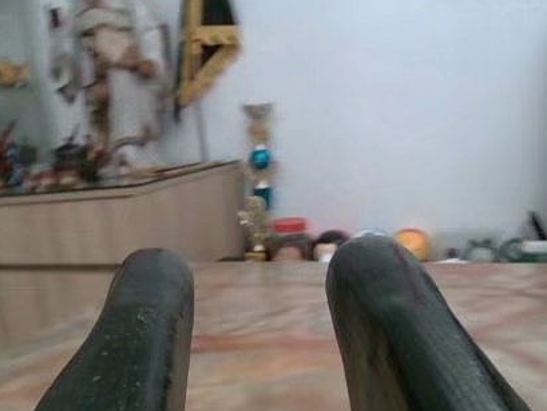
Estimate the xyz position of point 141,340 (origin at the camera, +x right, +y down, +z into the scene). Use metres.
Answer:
(-0.017, 0.017, 0.068)

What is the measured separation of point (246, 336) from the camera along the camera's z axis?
67.6 centimetres

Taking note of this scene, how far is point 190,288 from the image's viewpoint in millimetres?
99

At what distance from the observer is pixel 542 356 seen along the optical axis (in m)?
0.559

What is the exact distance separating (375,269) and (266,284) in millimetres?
821

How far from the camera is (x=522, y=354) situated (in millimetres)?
569

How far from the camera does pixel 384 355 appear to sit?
74 mm

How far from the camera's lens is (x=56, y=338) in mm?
733

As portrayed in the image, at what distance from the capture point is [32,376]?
60.8 cm

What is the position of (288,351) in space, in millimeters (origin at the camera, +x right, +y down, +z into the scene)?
(17, 169, 622)

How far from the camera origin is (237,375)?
0.567 meters

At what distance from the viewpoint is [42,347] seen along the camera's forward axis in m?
0.702

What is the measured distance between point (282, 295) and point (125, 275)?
2.488 feet

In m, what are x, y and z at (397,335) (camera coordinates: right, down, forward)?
(0.017, 0.018, 0.074)
